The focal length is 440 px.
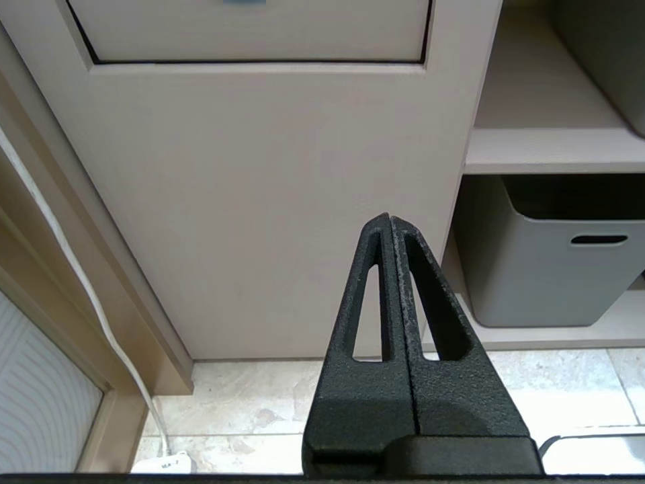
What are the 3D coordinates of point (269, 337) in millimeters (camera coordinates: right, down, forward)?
(-89, 164, 759)

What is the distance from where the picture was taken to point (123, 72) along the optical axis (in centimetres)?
39.9

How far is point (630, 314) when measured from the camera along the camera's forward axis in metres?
0.797

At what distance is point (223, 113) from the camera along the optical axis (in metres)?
0.428

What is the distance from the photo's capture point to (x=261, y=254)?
586 millimetres

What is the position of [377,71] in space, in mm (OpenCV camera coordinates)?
(51, -154, 392)

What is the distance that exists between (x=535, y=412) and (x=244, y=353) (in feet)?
1.726

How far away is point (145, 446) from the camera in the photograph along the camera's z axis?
2.486 ft

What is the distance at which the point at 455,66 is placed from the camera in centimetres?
38.5

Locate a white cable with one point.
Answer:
[57,236]

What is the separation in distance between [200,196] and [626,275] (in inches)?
25.18

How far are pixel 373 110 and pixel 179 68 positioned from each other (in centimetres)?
18.1

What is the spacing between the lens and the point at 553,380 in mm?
761

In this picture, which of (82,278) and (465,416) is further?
(82,278)

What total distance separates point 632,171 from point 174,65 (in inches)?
19.88

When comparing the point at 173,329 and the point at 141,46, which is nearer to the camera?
the point at 141,46

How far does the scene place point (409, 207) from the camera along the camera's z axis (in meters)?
0.516
